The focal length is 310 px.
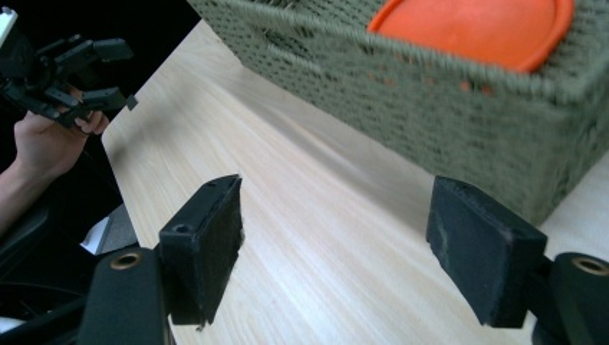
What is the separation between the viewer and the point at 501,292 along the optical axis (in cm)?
6.9

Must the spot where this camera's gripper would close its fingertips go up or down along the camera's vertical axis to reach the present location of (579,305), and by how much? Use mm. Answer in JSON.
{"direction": "down", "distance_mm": 16}

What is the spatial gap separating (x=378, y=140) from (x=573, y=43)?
14.5 cm

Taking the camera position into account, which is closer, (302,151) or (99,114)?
(302,151)

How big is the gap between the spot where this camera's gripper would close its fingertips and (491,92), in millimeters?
69

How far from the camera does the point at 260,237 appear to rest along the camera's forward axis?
0.28 meters

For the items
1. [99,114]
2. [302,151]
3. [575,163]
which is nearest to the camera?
[575,163]

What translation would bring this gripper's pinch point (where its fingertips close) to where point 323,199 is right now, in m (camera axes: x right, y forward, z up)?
(0.008, 0.151, -0.016)

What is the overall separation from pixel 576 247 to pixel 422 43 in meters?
0.18

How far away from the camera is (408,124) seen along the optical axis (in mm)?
188

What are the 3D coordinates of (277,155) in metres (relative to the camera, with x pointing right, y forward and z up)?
(-0.026, 0.315, 0.017)

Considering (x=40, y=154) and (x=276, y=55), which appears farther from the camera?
(x=40, y=154)

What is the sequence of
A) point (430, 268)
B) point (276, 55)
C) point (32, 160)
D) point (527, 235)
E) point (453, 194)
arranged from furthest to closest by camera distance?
point (32, 160)
point (276, 55)
point (430, 268)
point (453, 194)
point (527, 235)

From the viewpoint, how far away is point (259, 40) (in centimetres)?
28.1

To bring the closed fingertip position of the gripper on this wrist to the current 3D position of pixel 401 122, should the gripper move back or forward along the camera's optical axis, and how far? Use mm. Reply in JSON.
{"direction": "forward", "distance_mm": 81}

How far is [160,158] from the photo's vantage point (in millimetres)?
433

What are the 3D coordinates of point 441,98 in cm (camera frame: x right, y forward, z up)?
(6.2, 14.0, 3.3)

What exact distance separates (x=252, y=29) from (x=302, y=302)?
228mm

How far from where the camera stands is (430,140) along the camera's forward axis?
0.18 m

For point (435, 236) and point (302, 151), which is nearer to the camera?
point (435, 236)

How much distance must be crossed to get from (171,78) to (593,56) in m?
0.54

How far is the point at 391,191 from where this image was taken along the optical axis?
23.6 centimetres

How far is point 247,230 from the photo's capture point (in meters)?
0.29

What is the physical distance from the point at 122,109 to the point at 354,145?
1.651ft

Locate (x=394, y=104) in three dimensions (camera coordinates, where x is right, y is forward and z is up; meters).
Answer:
(0.052, 0.180, 0.039)

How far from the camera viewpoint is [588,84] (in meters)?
0.09

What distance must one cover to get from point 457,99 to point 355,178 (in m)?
0.13
